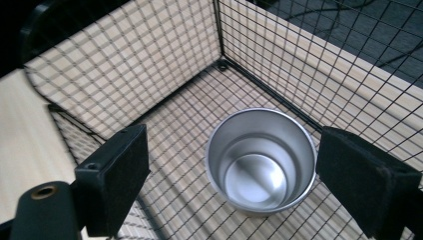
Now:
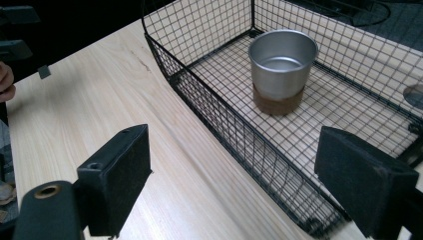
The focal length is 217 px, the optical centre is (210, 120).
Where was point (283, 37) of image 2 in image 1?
[263, 117]
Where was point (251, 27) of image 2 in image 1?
[221, 55]
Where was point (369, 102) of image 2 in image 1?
hidden
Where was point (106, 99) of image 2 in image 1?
[21, 178]
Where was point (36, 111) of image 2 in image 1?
out of view
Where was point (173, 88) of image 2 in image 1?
hidden
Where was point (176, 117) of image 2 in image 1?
hidden
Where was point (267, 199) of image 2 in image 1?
out of view
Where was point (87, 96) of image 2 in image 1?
out of view
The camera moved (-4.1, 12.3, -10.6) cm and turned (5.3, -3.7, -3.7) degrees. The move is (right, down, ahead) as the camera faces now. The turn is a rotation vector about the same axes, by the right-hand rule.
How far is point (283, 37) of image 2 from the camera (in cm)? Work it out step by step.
Match in image 1: (263, 117)
Lens distortion: small
Without the rotation = (263, 117) rotated by (-5.3, 3.7, 3.7) degrees = (278, 141)
Shift in y = 141 - 37 = 104 px
Pixels from centre = 141 - 120 = 21 px
Depth = (focal length × move down - pixels from centre × move ahead) / shift = (217 × 12.3 - 21 × (-10.6)) / 104 = (2669.1 - (-222.6)) / 104 = 2891.7 / 104 = 27.8 cm
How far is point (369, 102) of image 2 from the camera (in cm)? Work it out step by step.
Match in image 1: hidden, so can't triangulate
Estimated depth ≈ 29.4 cm
